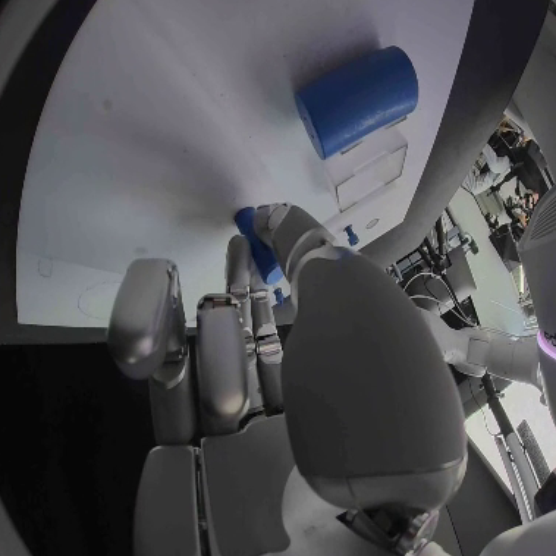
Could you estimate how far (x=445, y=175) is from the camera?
238mm

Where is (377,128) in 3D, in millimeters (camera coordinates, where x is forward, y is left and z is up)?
(83, -49, 63)

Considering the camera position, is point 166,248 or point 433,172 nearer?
point 166,248

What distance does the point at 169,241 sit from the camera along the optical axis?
12.3 centimetres

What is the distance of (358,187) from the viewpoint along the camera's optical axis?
0.482 feet

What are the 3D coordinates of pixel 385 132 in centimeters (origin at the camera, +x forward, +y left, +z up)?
(11.2, -7.2, 8.3)

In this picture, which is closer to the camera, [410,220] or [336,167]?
[336,167]

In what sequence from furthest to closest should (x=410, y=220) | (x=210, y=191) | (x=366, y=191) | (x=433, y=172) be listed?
(x=410, y=220), (x=433, y=172), (x=366, y=191), (x=210, y=191)

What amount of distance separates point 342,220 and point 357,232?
2.35 inches

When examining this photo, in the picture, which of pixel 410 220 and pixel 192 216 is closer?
pixel 192 216

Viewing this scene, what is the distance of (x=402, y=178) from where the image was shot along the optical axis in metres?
0.191

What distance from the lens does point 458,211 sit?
2.052 metres

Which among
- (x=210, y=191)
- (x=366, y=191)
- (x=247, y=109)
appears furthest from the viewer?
(x=366, y=191)

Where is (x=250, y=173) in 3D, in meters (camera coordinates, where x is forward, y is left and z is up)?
(0.118, 0.018, 0.052)

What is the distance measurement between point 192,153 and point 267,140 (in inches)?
1.67

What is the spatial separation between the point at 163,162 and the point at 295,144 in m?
0.077

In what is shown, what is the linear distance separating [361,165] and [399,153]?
1.35 inches

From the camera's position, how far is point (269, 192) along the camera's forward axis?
0.457 feet

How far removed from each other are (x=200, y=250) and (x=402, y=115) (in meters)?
0.153

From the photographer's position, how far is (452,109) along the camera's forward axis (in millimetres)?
127

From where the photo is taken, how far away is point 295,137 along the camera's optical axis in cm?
11.0

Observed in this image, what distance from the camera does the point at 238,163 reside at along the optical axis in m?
0.106

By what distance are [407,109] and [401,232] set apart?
15.34 inches
